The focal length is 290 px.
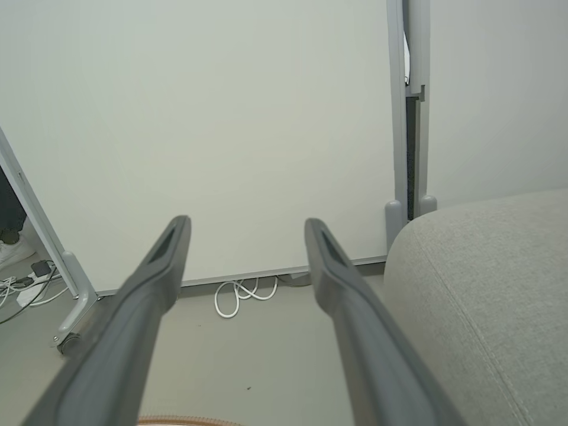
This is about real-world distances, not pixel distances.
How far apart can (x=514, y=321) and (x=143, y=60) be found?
0.76 meters

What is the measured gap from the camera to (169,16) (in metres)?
0.57

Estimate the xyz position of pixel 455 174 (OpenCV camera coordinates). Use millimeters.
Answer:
(406, -93, 736)

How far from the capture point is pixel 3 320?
0.96m

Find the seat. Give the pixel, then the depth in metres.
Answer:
(525, 283), 0.307 metres

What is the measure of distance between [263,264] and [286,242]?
0.10 m

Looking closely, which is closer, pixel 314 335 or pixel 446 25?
pixel 446 25

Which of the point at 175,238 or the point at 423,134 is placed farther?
the point at 423,134

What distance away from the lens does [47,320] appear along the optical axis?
92.9cm

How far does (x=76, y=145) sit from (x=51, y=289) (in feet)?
2.58

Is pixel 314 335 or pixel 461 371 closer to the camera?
pixel 461 371

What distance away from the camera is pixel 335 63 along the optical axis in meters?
0.62

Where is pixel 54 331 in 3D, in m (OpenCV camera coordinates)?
(-0.765, 0.399, 0.875)

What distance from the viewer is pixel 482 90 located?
2.123 ft

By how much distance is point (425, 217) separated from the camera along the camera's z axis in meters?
0.50

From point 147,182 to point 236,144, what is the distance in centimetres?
26.6

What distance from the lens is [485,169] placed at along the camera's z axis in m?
0.73

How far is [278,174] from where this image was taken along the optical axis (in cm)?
73.2
